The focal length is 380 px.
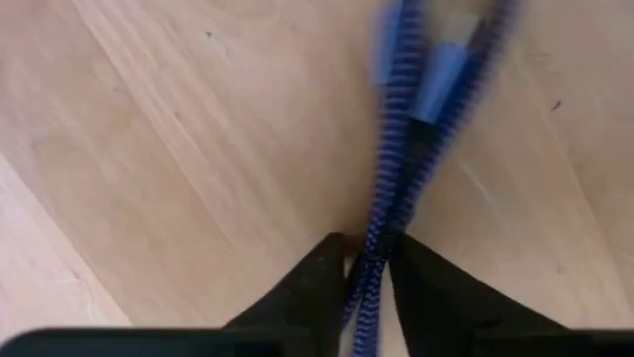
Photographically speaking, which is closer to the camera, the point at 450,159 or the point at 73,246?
the point at 450,159

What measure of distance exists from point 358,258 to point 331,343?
25mm

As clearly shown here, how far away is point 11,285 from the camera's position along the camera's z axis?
0.113 m

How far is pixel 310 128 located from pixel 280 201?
0.065ft

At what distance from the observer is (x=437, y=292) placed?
70 millimetres

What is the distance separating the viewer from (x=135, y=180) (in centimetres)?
9.8

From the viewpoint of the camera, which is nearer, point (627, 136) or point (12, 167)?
point (627, 136)

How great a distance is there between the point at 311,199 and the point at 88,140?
5.8 cm

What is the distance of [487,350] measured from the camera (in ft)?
0.170

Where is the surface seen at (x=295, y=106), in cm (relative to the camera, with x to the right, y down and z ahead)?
(-0.5, -1.6, 8.5)

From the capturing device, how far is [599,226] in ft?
0.273

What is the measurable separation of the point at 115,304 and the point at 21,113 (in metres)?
0.056

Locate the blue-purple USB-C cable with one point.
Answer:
(405, 128)

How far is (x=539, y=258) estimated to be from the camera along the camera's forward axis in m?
0.085

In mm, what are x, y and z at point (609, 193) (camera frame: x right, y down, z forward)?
(65, 3, 81)

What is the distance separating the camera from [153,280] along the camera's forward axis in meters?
0.105

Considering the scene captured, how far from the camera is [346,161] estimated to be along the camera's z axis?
0.086 meters
